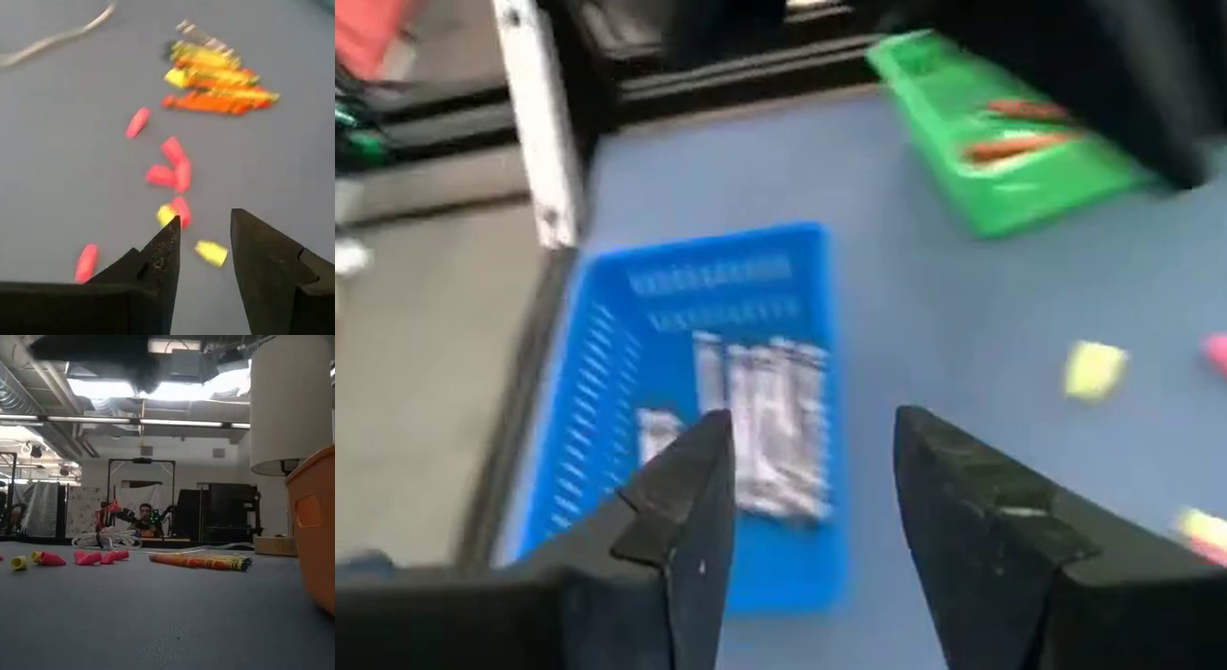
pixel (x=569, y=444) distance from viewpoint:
24.7 cm
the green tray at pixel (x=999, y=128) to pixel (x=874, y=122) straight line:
7.3 cm
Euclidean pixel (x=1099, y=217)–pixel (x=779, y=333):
16.1 cm
